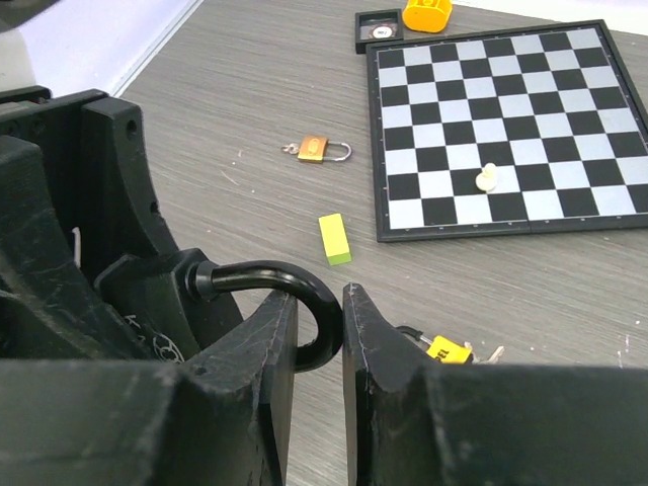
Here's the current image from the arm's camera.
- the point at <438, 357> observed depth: 39.4 centimeters
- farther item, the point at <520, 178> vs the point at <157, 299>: the point at <520, 178>
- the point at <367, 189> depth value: 51.9 centimeters
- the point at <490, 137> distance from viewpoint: 51.1 centimeters
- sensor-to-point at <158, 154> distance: 58.8 centimeters
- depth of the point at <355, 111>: 58.0 centimeters
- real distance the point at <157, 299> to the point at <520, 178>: 44.0 centimeters
